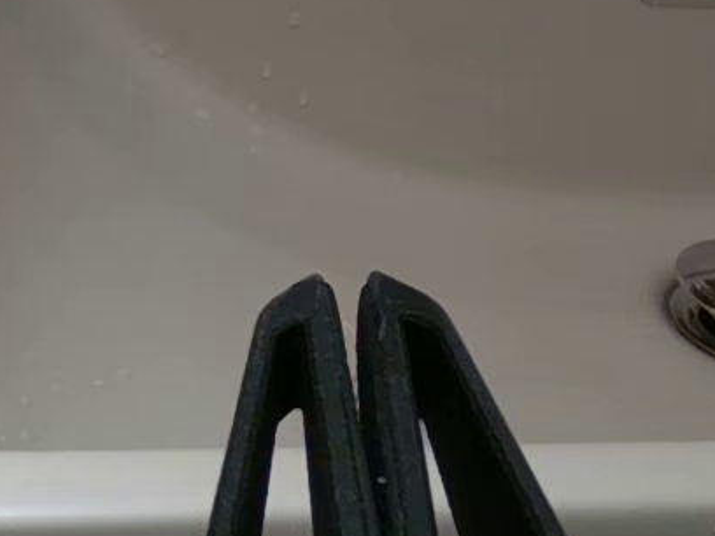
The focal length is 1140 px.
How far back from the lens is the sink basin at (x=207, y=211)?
0.426 m
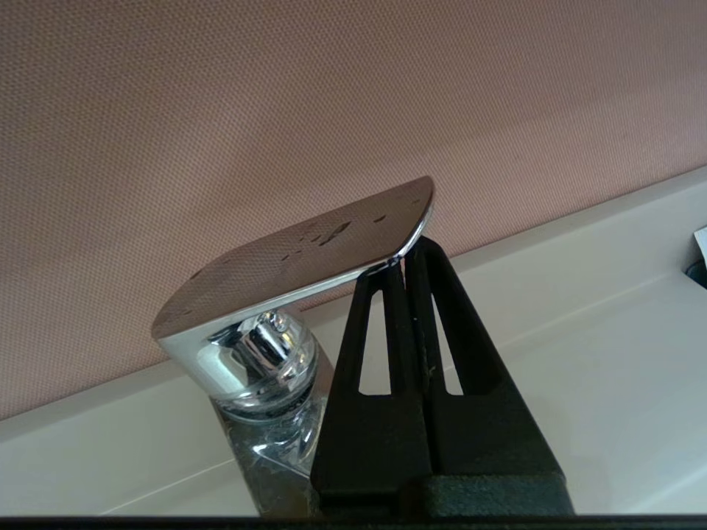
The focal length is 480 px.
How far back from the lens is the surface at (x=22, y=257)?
0.208 m
